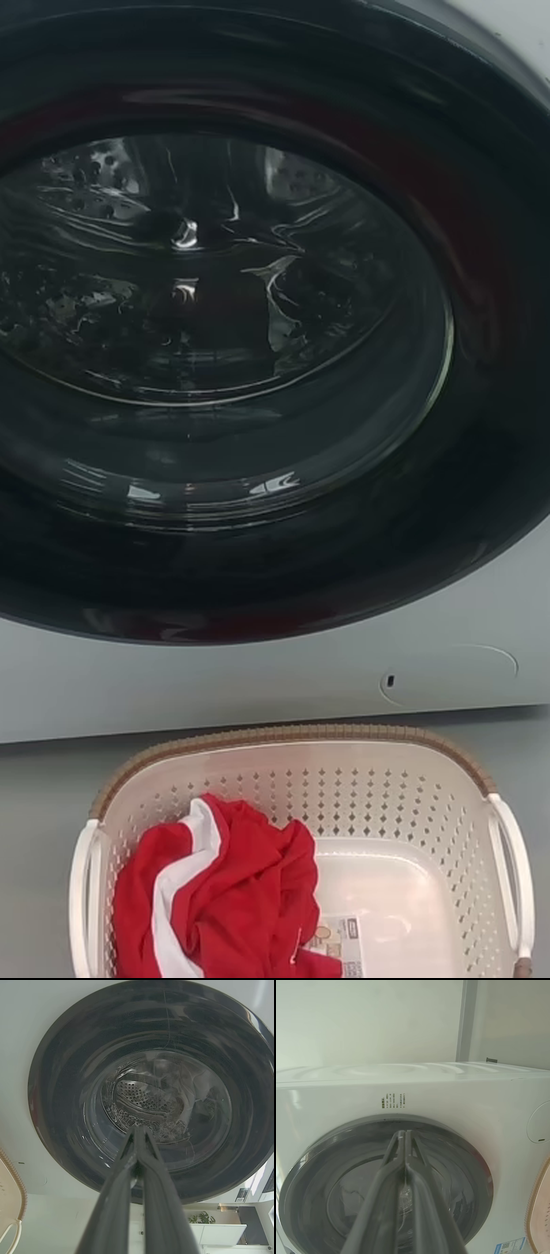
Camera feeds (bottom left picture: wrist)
how far is point x=19, y=1211 from point x=35, y=1018 in real life
Answer: about 17.3 inches
Of the two, point x=45, y=1066 and point x=5, y=1239, which is closest to the camera?
Answer: point x=45, y=1066
Which is nearest the camera out of point x=124, y=1123 and point x=30, y=1041?
Answer: point x=30, y=1041
